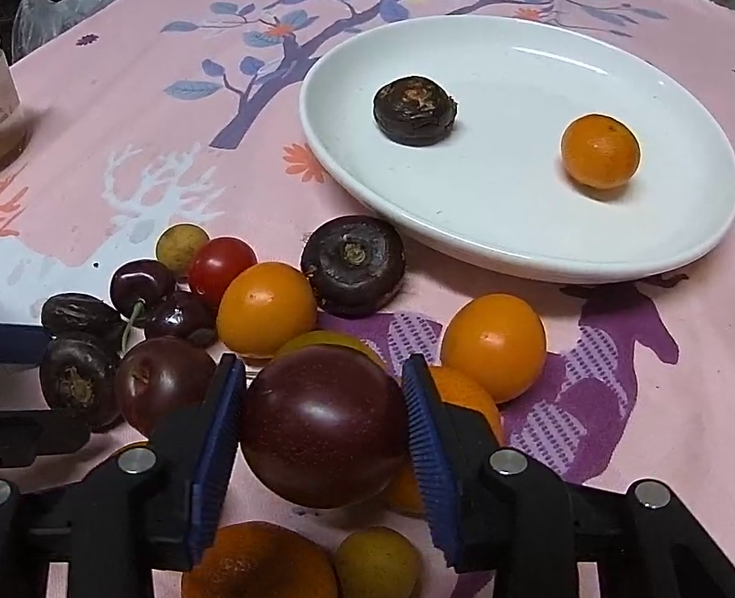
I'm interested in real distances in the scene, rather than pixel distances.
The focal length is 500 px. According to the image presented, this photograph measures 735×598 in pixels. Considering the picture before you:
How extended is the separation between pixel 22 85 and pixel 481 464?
499 millimetres

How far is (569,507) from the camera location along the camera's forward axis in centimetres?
6.8

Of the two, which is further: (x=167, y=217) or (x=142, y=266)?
(x=167, y=217)

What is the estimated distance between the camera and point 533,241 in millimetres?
219

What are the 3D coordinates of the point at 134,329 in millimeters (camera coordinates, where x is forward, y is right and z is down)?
(189, -96, 14)

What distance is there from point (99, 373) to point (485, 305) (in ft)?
0.458

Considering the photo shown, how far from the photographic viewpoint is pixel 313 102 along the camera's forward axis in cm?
25.2

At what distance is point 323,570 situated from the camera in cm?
12.1

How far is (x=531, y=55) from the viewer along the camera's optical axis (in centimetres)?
32.1

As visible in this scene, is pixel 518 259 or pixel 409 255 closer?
pixel 518 259

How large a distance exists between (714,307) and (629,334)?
5.5 cm

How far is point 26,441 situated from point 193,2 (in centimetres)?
49.6

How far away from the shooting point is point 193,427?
0.288ft

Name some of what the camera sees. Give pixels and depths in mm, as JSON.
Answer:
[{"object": "plum", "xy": [323, 425], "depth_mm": 106}]

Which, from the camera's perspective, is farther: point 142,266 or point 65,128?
point 65,128

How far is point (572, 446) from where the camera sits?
164 mm

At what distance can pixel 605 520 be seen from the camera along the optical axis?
0.231ft

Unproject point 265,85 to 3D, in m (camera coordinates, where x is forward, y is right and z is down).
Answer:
(0.322, -0.071, -0.150)
